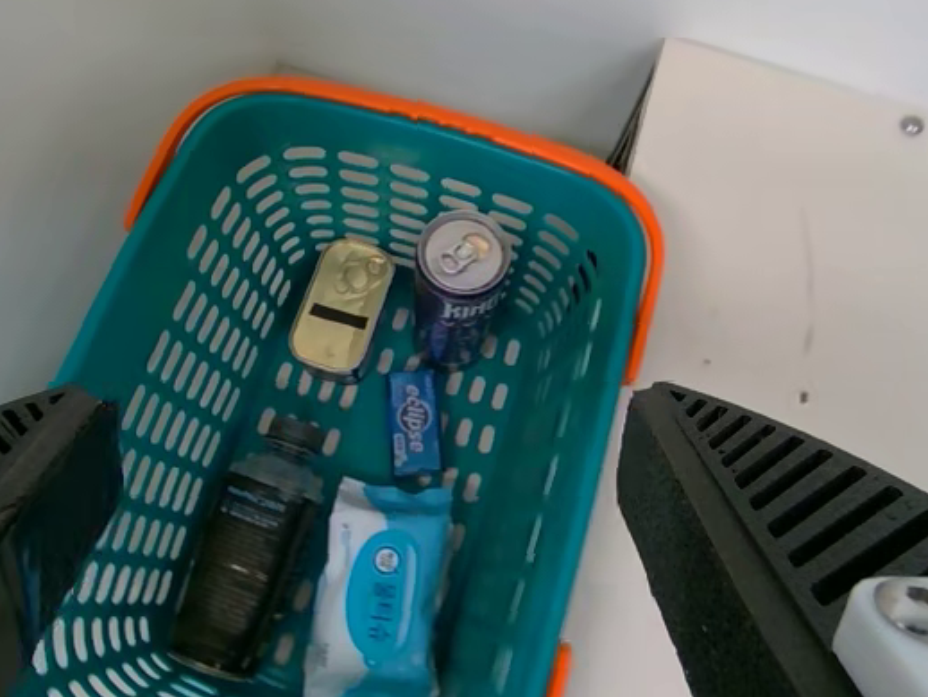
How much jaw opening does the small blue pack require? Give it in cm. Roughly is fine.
3
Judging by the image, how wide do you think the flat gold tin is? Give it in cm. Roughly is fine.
5
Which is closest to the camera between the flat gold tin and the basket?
basket
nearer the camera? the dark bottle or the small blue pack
dark bottle
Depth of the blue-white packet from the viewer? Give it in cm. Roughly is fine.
44
